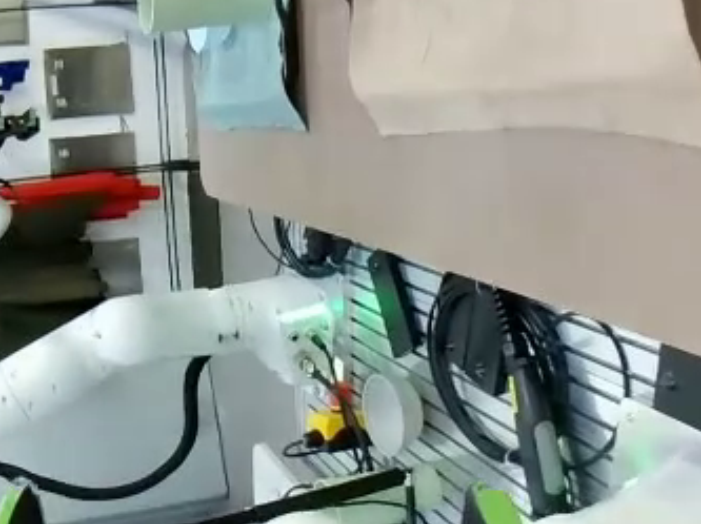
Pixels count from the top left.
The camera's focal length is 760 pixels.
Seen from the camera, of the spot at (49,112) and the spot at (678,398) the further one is the spot at (49,112).
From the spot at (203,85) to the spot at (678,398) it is 0.93 m.
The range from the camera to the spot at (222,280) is 4.40 m.
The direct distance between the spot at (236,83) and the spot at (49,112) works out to 3.66 m.
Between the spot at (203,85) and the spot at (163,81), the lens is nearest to the spot at (203,85).
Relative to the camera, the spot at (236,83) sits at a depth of 1.06 m.
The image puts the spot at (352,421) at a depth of 1.13 m.
